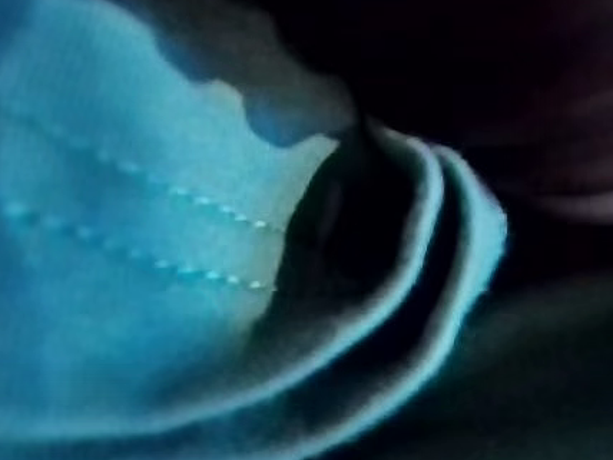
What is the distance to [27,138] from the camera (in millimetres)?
50

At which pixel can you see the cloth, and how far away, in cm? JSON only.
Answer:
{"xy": [73, 260], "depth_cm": 5.6}

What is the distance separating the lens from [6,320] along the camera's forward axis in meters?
0.053

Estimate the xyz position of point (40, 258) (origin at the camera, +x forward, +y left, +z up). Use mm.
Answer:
(54, 33, -4)

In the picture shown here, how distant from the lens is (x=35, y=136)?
52 millimetres

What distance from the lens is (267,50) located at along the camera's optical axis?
0.226 ft

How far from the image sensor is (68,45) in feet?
0.186

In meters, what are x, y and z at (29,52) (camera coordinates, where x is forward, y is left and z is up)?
(0.058, 0.035, 0.022)

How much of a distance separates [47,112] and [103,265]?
0.022 metres

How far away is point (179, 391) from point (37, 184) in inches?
1.21

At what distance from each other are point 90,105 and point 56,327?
30 mm

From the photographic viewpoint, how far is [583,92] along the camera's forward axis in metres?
0.071

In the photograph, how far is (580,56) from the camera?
6.4 cm

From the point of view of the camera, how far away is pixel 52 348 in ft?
0.192
